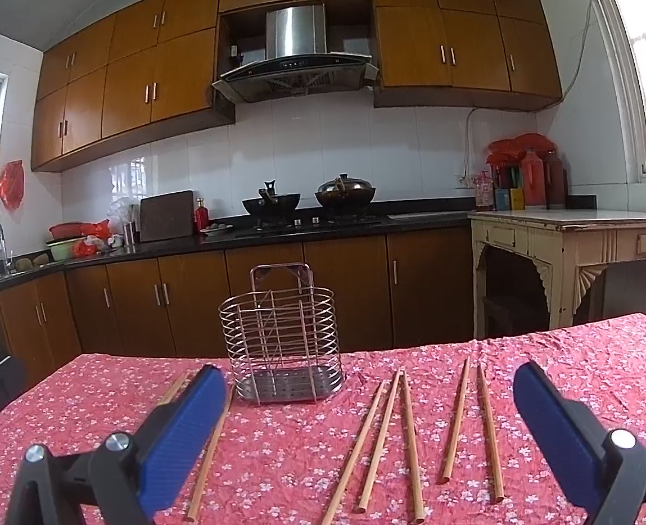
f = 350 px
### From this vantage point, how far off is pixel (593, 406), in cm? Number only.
27.6

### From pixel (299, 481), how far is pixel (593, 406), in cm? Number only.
32.9

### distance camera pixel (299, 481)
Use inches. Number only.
10.5

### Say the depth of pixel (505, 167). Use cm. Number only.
177.7

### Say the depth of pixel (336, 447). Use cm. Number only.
31.3

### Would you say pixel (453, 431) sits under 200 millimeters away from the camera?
no

